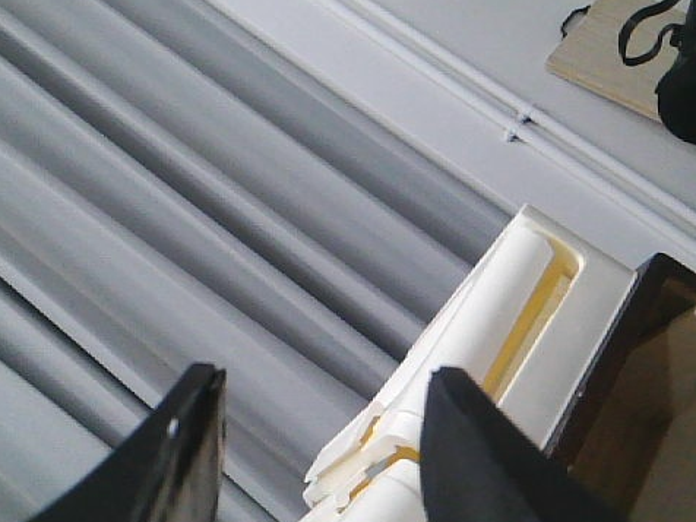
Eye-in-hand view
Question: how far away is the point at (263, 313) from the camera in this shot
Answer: 921mm.

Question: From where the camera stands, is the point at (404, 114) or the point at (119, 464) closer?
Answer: The point at (119, 464).

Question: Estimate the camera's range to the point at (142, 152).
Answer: 1037mm.

